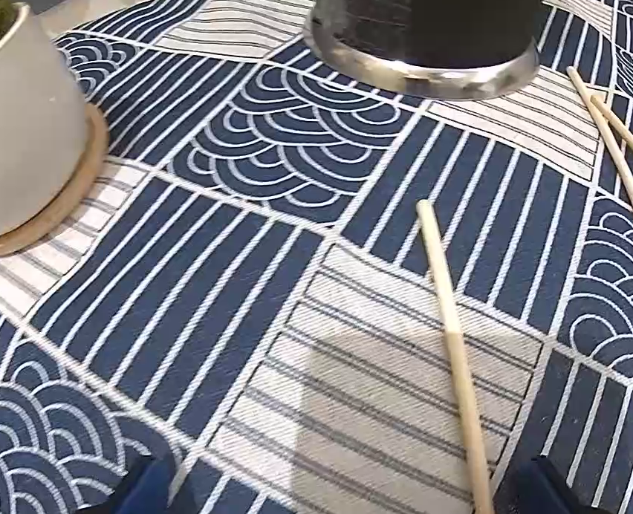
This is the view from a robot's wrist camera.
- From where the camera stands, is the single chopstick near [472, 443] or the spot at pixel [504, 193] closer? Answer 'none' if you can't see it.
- Pretty sure it's the single chopstick near [472, 443].
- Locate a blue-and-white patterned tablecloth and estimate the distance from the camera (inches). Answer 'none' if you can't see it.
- [193, 317], 5 inches
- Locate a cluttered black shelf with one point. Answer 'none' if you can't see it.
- none
